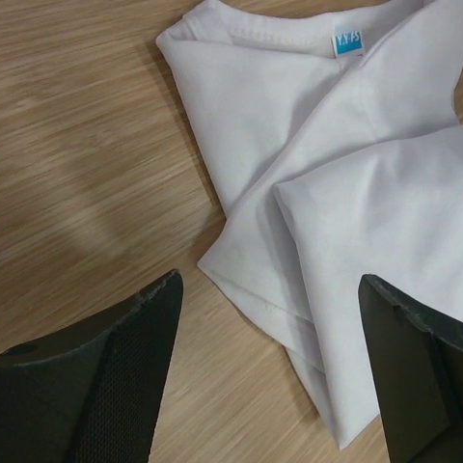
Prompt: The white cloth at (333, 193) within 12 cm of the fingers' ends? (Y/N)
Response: Y

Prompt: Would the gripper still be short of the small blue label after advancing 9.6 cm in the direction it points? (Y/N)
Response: Y

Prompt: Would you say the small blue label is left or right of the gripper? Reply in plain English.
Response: Right, as far as I can tell.

